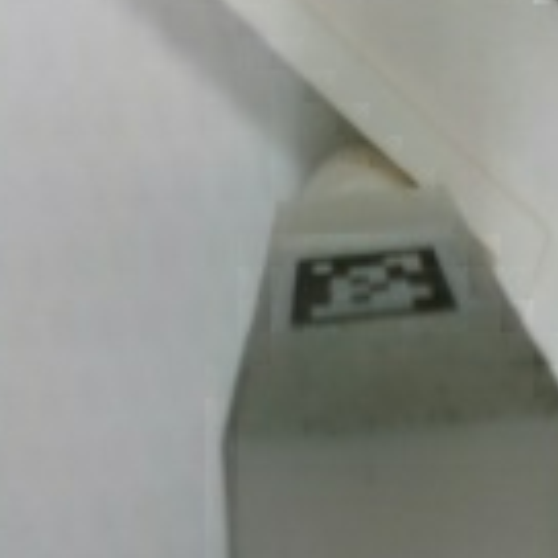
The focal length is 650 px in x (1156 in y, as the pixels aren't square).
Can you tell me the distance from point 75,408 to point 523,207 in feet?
0.36

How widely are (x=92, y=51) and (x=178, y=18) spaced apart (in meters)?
0.02

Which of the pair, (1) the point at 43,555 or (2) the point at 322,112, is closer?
(2) the point at 322,112

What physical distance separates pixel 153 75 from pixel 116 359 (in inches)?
1.58

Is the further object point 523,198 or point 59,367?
point 59,367

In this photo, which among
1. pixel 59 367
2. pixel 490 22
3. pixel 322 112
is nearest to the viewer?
pixel 490 22

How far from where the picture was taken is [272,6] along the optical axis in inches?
4.57

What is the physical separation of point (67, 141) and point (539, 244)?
0.10 metres

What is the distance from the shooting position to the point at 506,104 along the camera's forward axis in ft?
0.37

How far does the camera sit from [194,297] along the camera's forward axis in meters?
0.15

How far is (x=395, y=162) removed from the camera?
0.12 meters

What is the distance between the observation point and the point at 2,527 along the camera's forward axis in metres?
0.17

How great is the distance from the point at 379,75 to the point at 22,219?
0.09 m

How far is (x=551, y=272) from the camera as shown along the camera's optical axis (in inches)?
4.58

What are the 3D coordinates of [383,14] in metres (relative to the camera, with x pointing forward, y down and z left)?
(0.113, -0.026, -0.018)

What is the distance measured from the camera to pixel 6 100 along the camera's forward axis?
0.510ft

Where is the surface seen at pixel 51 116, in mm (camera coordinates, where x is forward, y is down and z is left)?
(154, -21, 51)

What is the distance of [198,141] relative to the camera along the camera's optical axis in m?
0.15

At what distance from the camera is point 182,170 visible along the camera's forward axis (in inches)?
5.93

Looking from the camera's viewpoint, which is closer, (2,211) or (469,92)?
(469,92)

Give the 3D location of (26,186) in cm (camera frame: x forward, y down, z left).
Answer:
(15.8, -1.2, 5.8)

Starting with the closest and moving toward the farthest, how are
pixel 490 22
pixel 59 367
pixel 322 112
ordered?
pixel 490 22
pixel 322 112
pixel 59 367

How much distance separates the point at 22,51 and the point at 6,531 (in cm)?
7.0
